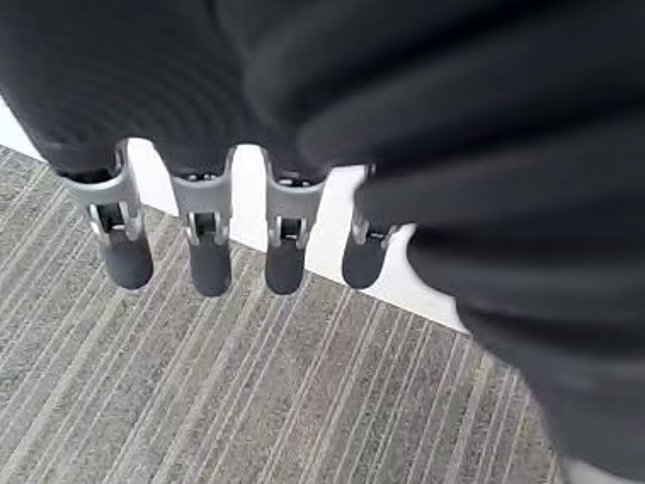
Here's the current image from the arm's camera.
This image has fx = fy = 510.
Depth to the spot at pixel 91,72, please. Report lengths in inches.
3 in
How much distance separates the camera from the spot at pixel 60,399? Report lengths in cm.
57 cm
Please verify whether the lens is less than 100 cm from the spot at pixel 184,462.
yes
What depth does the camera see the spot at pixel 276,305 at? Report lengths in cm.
63 cm
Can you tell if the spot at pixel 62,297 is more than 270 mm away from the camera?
yes
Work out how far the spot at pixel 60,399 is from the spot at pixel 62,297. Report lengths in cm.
12 cm
